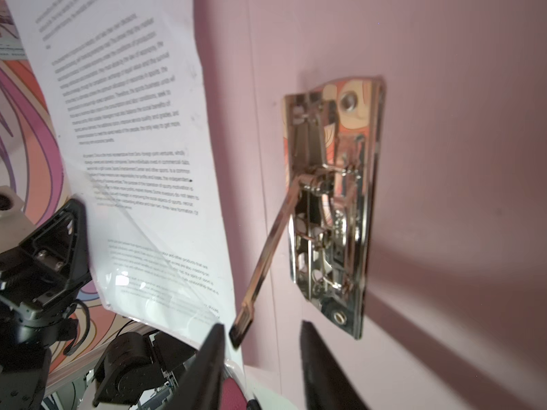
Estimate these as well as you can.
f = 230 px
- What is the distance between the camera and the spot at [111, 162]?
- about 172 millimetres
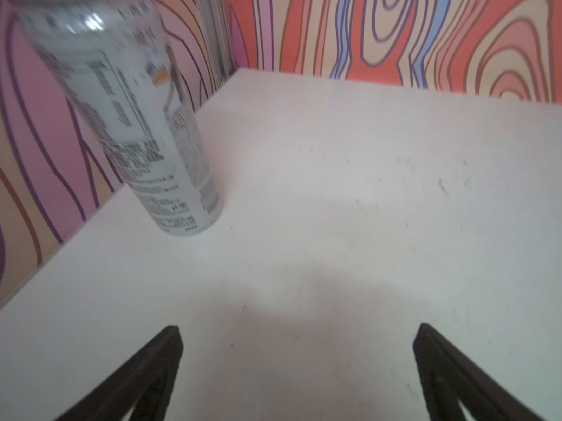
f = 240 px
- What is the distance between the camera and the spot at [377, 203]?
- about 213 millimetres
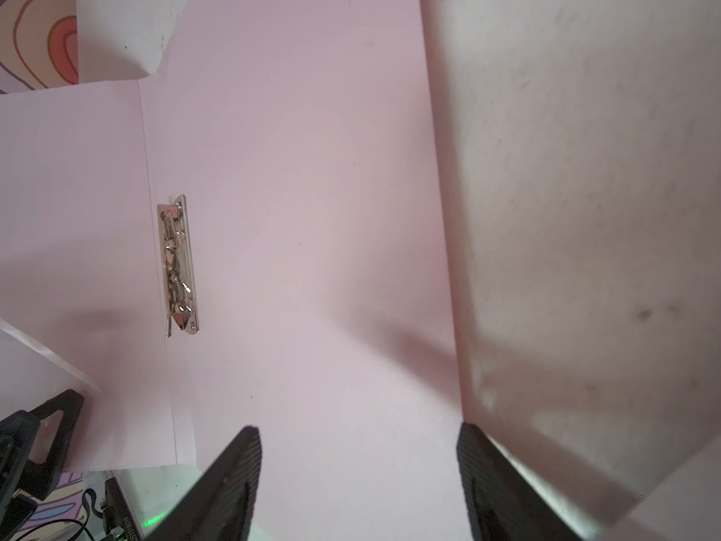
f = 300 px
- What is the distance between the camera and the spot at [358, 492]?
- about 133 millimetres
